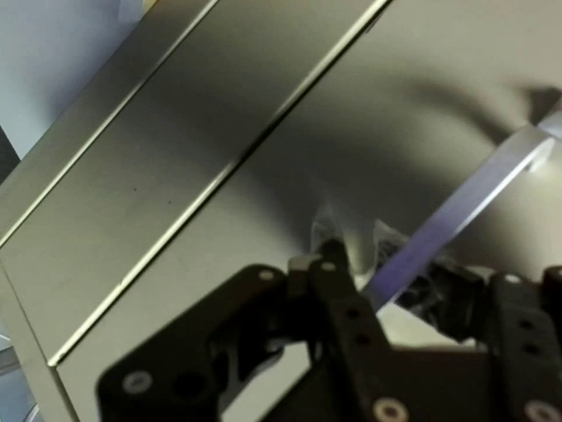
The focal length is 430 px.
depth reading for the surface at (426, 22)	21 centimetres
proximity winner the surface at (193, 319) vs the surface at (305, 31)	the surface at (193, 319)
depth of the surface at (185, 371)	9 centimetres
range to the surface at (432, 367)	9 centimetres
